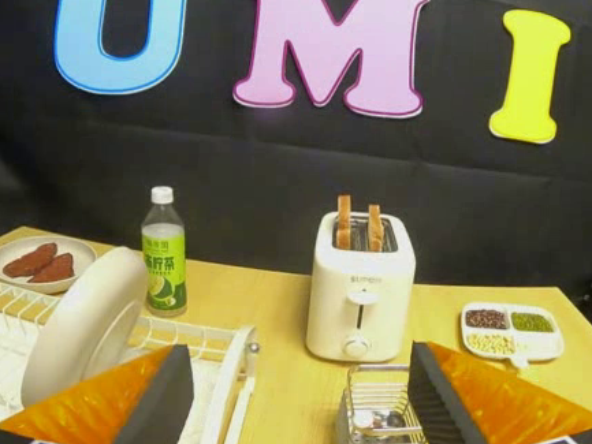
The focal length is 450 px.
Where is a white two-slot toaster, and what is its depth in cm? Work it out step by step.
Pixel: (361, 280)
Endpoints: (312, 283), (410, 292)
Size in pixels = √((410 − 312)² + (292 − 283)²) = 98 px
Actual size ≈ 11.4 cm
Distance from the camera = focal length × actual size ÷ size in pixels = 450 × 11.4 ÷ 98 = 52.3 cm
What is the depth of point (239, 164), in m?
0.83
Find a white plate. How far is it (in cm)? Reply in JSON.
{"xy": [15, 246], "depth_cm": 69.8}
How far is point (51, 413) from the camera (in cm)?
8.6
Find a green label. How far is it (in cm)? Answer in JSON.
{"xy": [167, 253], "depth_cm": 57.3}
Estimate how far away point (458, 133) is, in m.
0.83
